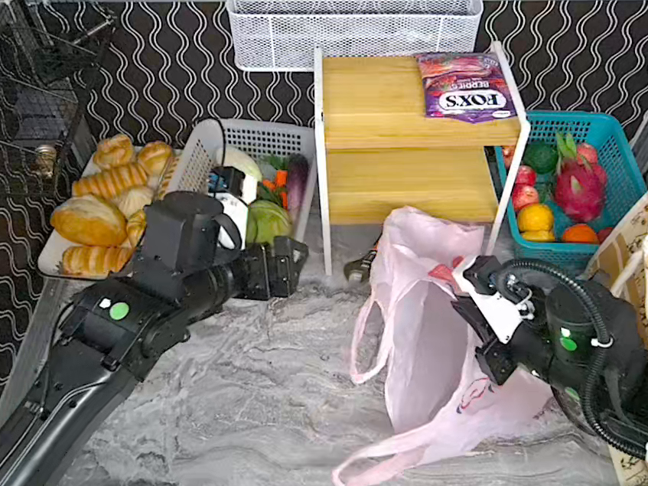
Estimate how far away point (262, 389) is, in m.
0.911
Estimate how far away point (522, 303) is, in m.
0.557
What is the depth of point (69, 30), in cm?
103.0
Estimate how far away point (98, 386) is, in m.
0.447
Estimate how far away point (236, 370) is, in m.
0.935
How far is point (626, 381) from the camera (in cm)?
50.2
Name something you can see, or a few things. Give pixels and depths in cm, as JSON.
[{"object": "purple Fox's candy bag top", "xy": [464, 87], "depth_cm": 82.0}]
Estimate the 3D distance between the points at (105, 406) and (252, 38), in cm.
60.5
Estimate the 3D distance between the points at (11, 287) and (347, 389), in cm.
59.5
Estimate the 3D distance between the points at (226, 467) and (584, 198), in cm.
77.7
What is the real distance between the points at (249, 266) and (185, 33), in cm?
61.6
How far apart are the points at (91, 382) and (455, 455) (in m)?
0.458
